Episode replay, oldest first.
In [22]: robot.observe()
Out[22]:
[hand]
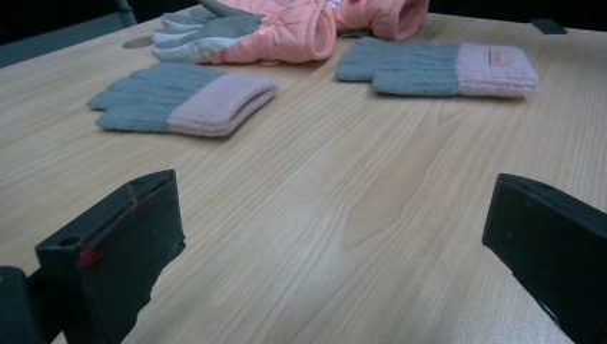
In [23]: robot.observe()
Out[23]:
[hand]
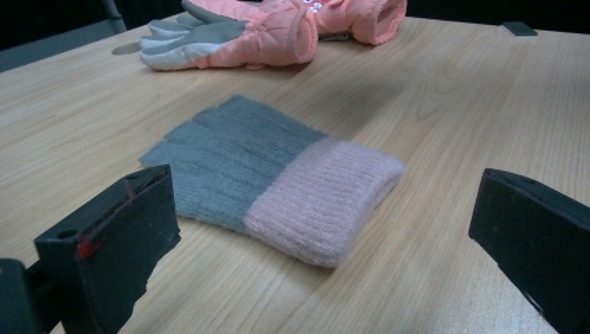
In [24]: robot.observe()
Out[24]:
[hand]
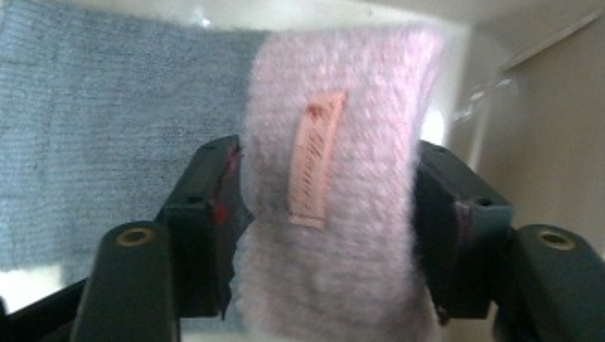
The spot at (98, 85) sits 141 millimeters from the camera.
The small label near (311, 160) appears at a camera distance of 90 millimeters.
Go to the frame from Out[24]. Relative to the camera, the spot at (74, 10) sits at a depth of 140 millimeters.
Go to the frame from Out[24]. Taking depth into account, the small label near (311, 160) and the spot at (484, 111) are 86 millimeters apart.
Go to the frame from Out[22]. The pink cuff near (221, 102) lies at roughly 229 millimeters from the camera.
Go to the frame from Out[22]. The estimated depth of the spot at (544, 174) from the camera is 174 millimeters.
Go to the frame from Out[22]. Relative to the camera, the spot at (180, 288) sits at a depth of 138 millimeters.
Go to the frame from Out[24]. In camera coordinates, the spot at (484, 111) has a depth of 145 millimeters.
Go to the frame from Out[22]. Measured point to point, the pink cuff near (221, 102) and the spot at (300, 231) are 124 millimeters apart.
